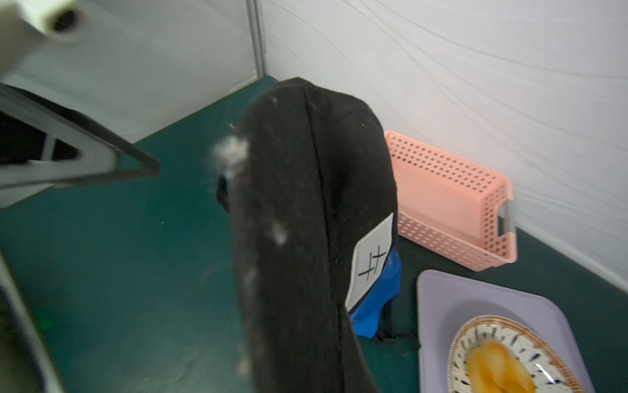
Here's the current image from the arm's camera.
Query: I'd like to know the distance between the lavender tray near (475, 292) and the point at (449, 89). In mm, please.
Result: 394 mm.
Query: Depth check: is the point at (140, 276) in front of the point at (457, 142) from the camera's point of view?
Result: Yes.
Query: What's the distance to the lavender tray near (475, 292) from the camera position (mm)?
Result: 425 mm.
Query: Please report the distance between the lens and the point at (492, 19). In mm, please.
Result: 382 mm.
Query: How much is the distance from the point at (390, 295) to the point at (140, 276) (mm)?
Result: 442 mm.
